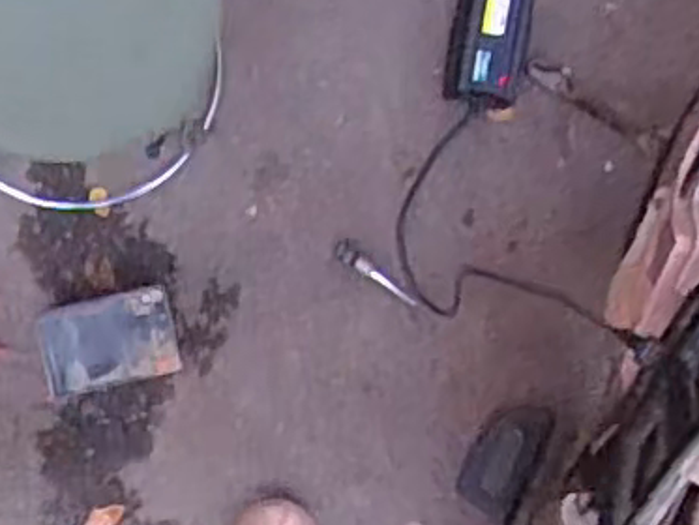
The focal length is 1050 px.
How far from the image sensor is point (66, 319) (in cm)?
112.1

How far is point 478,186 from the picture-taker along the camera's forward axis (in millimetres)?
1308

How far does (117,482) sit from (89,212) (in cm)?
32.3

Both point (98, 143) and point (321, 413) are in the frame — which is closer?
point (98, 143)

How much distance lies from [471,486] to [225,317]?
34.4 centimetres

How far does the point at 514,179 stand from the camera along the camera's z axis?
1.312 metres

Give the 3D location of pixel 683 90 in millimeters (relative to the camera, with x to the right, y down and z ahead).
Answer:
(383, -200, 1293)

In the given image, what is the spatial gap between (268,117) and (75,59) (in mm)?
349

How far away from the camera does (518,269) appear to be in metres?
1.324

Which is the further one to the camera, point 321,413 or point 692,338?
point 321,413

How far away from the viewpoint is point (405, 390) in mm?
1300

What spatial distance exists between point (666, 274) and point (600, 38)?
0.359 metres

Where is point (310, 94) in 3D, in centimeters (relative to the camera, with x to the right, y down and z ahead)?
(-5.1, -20.0, 125.9)

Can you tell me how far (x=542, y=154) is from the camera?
130.7cm

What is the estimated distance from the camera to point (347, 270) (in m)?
1.270

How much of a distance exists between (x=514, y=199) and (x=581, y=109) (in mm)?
130

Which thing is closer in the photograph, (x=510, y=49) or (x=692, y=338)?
(x=692, y=338)

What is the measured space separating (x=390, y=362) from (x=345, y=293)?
0.102 metres

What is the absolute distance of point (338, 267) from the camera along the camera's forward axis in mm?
1270

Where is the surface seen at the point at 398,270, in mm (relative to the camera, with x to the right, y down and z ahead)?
(54, 11, 1283)

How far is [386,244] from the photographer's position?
127.9cm
